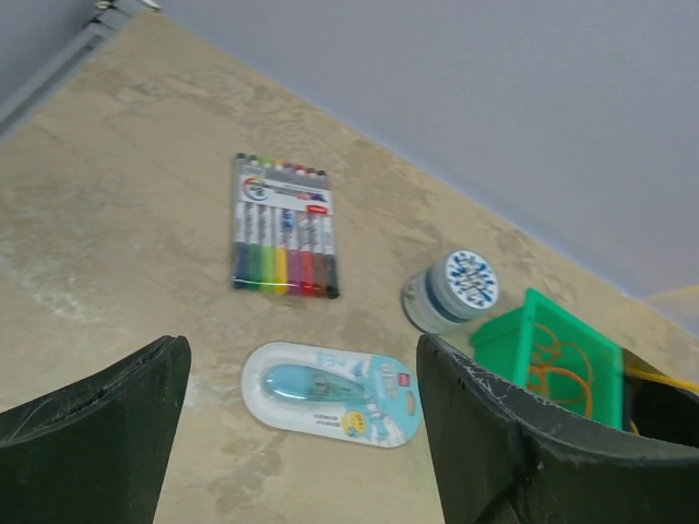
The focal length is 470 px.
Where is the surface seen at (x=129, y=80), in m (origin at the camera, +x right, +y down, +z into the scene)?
(-0.213, -0.175, 0.441)

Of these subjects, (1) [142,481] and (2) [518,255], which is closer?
(1) [142,481]

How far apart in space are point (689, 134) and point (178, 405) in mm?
528

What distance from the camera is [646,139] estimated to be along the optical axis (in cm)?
48.1

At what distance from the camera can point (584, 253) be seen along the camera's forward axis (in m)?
0.631

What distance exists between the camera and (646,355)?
61.8 cm

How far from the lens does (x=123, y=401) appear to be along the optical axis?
9.6 centimetres

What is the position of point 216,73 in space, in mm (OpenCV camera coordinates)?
(-142, -201, 495)

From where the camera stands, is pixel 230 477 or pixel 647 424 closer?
pixel 230 477

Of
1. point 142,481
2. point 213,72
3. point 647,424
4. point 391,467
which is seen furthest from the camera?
point 647,424

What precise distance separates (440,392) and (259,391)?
0.272m

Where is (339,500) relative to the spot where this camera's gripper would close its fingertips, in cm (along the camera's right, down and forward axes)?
(0.7, 16.0, 21.6)

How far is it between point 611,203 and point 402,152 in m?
0.248

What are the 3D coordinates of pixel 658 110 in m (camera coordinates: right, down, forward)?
(0.290, -0.143, 0.455)

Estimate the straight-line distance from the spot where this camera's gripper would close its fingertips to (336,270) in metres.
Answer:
0.292

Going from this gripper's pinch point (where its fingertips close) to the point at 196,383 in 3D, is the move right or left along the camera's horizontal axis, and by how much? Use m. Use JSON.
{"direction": "left", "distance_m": 0.102}

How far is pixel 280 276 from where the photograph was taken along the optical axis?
40.9cm

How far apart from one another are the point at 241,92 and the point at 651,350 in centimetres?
60.5

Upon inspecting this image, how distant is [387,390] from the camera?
0.421 metres

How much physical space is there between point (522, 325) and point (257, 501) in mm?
266

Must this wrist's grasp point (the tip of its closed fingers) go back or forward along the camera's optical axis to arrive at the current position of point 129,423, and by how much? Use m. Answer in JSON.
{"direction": "back", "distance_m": 0.049}

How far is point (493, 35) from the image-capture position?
43.9 centimetres

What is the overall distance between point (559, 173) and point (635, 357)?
0.692 feet

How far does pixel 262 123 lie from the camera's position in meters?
0.493

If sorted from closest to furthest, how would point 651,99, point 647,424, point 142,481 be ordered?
1. point 142,481
2. point 651,99
3. point 647,424

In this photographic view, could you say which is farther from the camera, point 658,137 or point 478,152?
point 478,152

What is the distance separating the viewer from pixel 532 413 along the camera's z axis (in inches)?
3.37
